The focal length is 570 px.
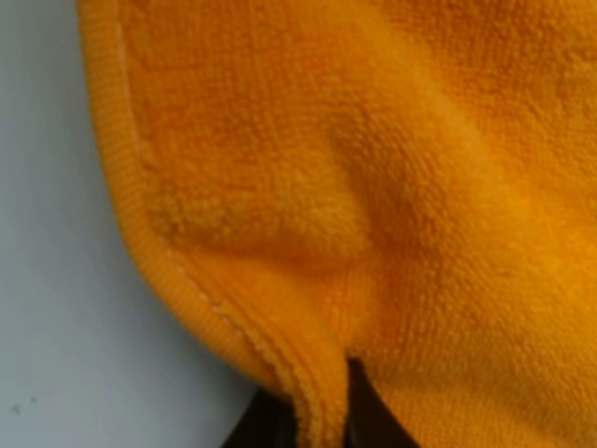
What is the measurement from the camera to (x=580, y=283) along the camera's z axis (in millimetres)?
112

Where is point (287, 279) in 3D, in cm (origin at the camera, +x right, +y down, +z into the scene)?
(-0.2, 1.0, 10.3)

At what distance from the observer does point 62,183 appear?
0.349ft

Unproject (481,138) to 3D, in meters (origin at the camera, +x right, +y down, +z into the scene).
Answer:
(0.033, -0.016, 0.105)

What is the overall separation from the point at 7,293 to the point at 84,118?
0.039 m

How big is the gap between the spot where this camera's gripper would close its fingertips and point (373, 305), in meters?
0.023

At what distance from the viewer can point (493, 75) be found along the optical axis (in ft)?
0.335

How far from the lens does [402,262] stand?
104 mm

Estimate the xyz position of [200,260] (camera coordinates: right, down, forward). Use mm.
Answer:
(-17, 6, 98)

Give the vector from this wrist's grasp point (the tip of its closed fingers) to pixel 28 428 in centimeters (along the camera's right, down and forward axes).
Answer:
(-6.1, 1.4, 0.3)

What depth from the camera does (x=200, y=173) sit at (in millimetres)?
96

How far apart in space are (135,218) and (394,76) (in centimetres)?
5.0

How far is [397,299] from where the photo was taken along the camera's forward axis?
105 mm

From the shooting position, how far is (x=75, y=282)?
11.3 cm

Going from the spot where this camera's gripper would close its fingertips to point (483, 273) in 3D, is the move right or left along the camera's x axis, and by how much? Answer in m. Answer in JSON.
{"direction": "right", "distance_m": 0.031}

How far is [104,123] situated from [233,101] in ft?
0.070

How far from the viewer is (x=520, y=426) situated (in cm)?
10.0

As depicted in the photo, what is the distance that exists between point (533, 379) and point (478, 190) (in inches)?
1.36

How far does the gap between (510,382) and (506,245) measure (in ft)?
0.080

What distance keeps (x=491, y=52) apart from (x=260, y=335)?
0.063m

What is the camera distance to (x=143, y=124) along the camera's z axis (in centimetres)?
9.5
